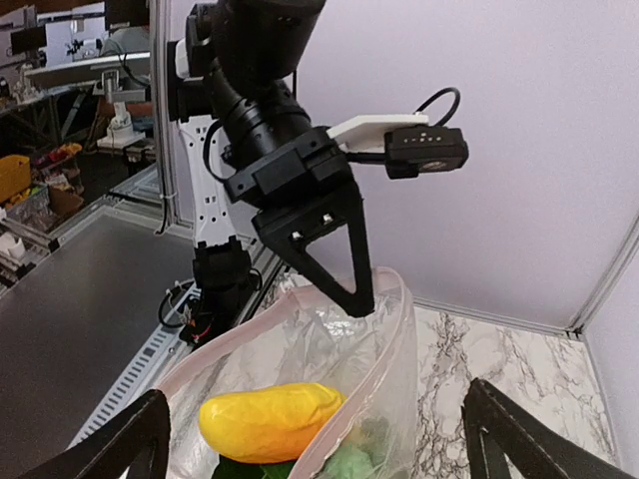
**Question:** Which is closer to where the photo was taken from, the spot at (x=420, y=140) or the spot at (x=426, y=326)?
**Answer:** The spot at (x=420, y=140)

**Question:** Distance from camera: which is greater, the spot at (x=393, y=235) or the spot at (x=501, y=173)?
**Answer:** The spot at (x=393, y=235)

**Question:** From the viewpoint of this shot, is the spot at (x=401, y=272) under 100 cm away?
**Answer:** Yes

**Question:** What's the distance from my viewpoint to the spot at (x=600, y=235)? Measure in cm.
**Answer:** 53.6 cm

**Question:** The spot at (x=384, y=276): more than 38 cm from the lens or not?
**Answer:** No

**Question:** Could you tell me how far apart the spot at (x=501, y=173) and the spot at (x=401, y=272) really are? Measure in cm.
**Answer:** 29.3 cm

